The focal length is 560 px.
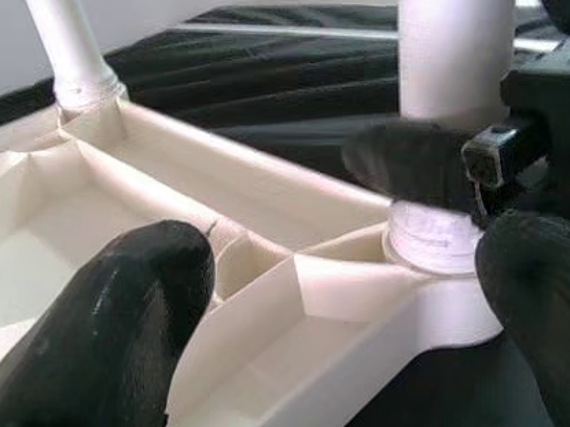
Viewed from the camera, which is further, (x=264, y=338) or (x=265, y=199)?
(x=265, y=199)

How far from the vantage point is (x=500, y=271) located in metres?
0.09

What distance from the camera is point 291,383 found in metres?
0.20

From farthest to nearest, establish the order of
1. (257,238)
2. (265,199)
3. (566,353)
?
(265,199) → (257,238) → (566,353)

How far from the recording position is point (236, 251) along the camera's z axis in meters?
0.25

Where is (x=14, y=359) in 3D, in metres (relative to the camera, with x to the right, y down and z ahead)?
(-0.030, 0.016, 0.064)

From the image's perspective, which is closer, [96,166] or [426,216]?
[426,216]

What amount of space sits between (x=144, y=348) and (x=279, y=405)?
0.354 feet

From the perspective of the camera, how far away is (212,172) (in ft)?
1.10

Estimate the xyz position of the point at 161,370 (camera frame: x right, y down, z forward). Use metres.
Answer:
(-0.017, 0.022, 0.079)

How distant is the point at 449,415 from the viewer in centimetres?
18.9

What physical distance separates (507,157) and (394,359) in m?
0.10

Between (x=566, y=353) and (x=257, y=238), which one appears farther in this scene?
(x=257, y=238)

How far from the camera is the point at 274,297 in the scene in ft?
0.72

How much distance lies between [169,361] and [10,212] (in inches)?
11.65

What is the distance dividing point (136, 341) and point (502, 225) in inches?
2.41

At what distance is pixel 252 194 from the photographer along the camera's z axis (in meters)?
0.31

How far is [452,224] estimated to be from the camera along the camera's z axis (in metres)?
0.19

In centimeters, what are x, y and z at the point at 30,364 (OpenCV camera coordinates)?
(-2.7, 1.6, 6.1)

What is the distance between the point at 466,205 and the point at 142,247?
10.8 cm

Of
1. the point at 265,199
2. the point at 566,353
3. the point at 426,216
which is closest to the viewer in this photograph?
the point at 566,353

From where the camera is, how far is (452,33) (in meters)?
0.17

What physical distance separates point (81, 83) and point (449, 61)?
30.5 cm
